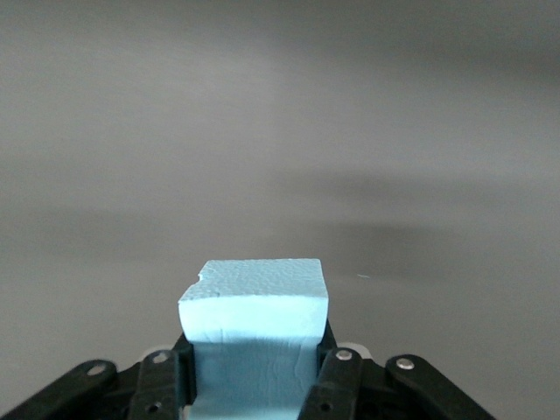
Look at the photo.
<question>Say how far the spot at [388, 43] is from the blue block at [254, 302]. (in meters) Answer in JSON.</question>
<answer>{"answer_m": 0.364}</answer>
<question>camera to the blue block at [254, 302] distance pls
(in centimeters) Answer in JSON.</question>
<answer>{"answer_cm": 12.5}</answer>
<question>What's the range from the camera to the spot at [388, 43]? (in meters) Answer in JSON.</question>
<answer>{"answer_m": 0.380}</answer>
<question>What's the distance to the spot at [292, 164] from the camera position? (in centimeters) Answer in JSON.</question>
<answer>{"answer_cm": 42.2}</answer>
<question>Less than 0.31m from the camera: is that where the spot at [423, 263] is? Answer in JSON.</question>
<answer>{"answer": false}</answer>
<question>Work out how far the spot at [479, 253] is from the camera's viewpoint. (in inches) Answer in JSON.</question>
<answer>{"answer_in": 17.5}</answer>
